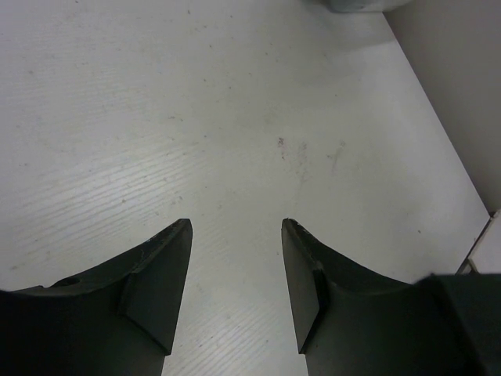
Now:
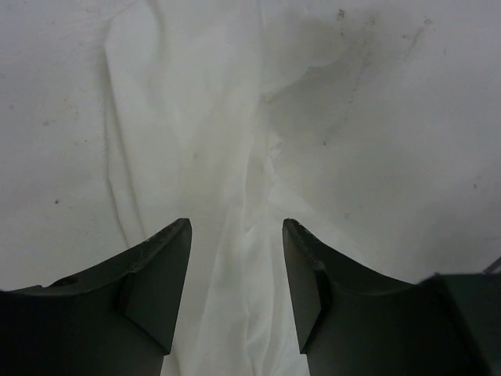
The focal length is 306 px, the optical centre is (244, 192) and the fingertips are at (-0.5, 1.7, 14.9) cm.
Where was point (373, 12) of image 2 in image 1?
[304, 139]
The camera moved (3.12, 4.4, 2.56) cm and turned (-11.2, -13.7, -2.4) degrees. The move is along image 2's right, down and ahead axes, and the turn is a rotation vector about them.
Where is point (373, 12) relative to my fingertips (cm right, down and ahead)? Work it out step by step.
Match in image 1: (304, 139)
Lens distortion: small
Without the rotation = (304, 139) rotated by (11.2, 13.7, 2.4) degrees = (396, 71)
Disparity in y = 71 − 12 = 59 px
Pixels from centre = 71 − 192 = -121 px
Depth = (focal length × move down − pixels from centre × move ahead) ÷ disparity = (306 × 4.4 − (-121) × 2.56) ÷ 59 = (1346.4 − (-309.76)) ÷ 59 = 1656.16 ÷ 59 = 28.1 cm
Right of the camera ≈ 12.0 cm
Down from the camera ≈ -16.7 cm
Offset = (right, down, depth) − fingertips = (12.0, -16.7, 28.1) − (-0.5, 1.7, 14.9) = (12.5, -18.4, 13.2) cm
If I closed now, would that point be between the fingertips? no
